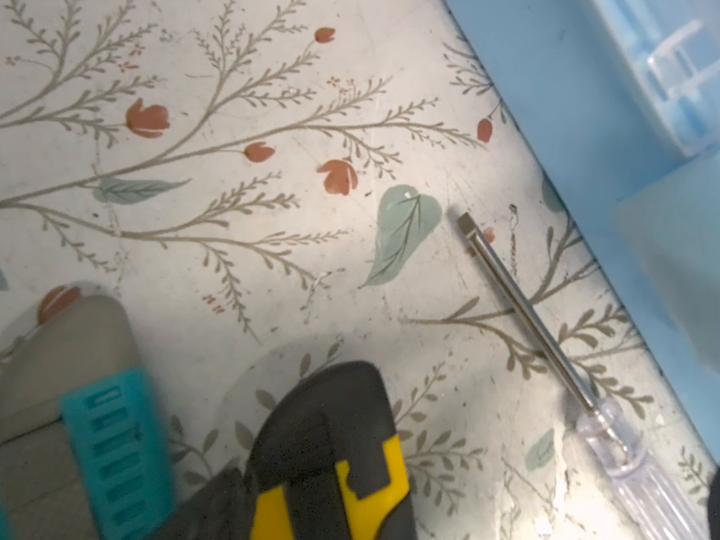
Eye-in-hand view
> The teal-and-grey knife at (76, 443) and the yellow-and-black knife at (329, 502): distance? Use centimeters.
5.8
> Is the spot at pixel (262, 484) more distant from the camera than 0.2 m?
no
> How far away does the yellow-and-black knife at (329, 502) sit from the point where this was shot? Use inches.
4.9
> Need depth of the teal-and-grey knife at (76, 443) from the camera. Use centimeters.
12.9
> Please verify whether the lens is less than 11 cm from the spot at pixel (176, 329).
no
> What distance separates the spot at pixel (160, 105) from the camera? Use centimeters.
15.5
